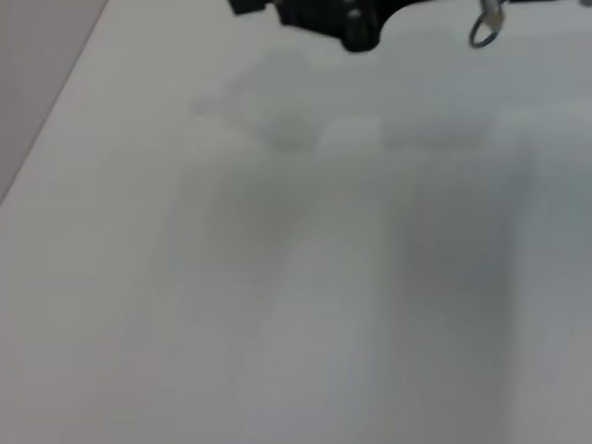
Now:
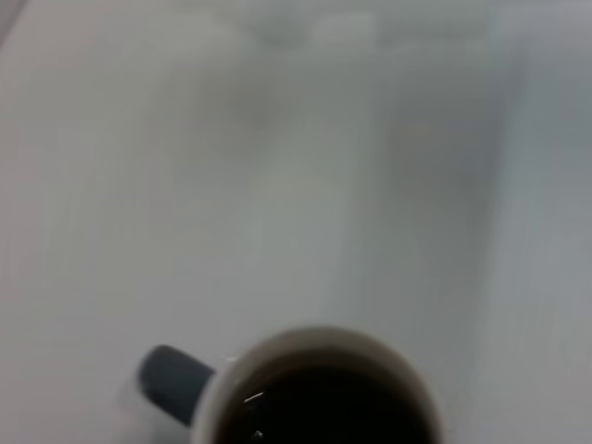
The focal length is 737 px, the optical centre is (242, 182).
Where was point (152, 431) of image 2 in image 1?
out of view
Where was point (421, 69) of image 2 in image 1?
[427, 174]
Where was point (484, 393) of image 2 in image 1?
out of view
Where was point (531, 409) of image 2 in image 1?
out of view
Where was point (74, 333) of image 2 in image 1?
out of view
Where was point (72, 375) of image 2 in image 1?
out of view
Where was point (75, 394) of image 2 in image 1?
out of view
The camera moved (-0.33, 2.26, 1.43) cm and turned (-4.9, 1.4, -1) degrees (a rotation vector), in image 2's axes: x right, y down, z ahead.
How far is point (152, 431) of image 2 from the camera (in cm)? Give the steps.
Same point in image 1: out of view, so can't triangulate
Depth by eye ≈ 31.1 cm
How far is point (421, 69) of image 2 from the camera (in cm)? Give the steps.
Same point in image 1: (427, 174)
Lens distortion: small
Corrected for the turn = (427, 174) rotated by (4.9, -1.4, 1) degrees = (409, 114)
Parallax in y = 114 - 69 = 45 px
Pixels from centre = 114 - 182 = -68 px
Depth = (focal length × move down - pixels from centre × move ahead) / parallax = (737 × 2.26 - (-68) × 1.43) / 45 = (1665.62 - (-97.24)) / 45 = 1762.86 / 45 = 39.2 cm
